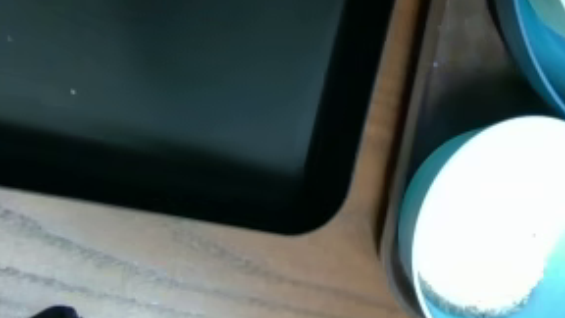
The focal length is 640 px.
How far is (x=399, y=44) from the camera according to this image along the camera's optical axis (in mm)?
310

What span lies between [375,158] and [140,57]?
4.75 inches

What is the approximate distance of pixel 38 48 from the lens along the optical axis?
0.276m

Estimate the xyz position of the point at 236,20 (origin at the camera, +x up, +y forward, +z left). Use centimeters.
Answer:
(6.3, 29.2, 2.0)

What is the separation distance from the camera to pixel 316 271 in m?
0.317

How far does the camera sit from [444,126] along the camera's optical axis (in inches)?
12.66

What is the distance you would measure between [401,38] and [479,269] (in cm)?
12.6

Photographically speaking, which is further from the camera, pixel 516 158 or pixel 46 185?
pixel 516 158

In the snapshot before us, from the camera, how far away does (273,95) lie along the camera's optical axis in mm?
300

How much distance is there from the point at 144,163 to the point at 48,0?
0.079 m

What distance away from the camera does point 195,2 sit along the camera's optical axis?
0.941 ft

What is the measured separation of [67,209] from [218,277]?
73 mm

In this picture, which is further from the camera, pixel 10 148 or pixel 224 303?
pixel 224 303

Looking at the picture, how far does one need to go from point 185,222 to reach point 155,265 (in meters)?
0.023

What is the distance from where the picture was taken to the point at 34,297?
0.290m

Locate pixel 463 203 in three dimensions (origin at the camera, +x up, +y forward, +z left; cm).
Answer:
(-2.2, 31.6, -9.2)

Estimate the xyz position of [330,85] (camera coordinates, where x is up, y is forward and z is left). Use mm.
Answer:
(35, 303, -24)

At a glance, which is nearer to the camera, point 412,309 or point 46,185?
point 46,185

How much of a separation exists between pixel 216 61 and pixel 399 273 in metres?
0.137

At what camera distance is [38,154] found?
0.283 meters

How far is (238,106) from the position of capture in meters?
0.298
